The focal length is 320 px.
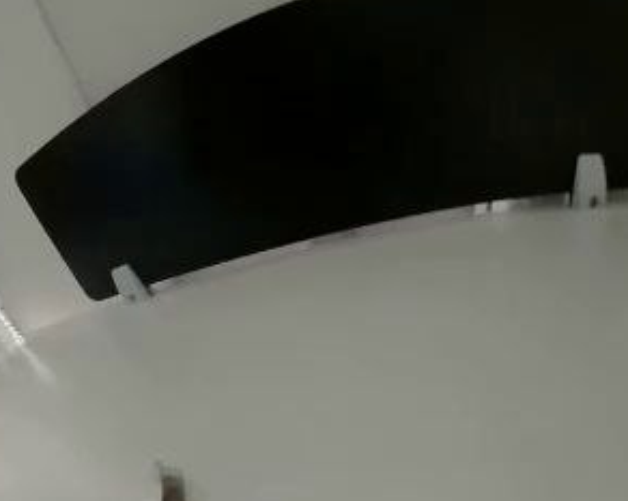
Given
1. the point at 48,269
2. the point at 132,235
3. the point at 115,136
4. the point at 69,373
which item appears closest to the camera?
the point at 69,373

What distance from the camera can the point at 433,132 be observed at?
35.8 cm

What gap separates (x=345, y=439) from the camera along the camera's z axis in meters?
0.166

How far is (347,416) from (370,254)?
217 millimetres

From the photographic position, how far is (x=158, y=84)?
0.336 m

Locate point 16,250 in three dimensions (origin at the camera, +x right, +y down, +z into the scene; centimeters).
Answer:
(-58.0, -4.4, 49.0)

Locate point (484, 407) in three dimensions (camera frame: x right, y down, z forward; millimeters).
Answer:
(101, 80, 169)

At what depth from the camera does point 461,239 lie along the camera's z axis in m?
0.360

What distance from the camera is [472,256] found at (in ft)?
1.058

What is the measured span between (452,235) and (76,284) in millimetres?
614

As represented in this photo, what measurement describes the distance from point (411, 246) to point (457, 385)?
0.202 metres

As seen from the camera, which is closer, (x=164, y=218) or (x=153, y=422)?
(x=153, y=422)

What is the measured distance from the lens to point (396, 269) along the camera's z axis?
331mm

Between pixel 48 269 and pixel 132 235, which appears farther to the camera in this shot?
pixel 48 269

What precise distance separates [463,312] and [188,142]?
323 mm

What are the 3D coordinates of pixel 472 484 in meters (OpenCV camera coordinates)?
(0.083, 0.102, 0.129)

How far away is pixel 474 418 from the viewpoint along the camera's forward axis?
0.164 metres

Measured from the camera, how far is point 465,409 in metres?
0.170

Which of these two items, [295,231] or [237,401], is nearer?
[237,401]

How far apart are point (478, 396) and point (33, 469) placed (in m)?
0.351

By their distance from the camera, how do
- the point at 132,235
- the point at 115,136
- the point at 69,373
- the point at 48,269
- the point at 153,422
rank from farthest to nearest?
the point at 48,269 > the point at 132,235 > the point at 115,136 > the point at 69,373 > the point at 153,422

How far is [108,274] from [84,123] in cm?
21.6

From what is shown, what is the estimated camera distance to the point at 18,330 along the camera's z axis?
432 millimetres
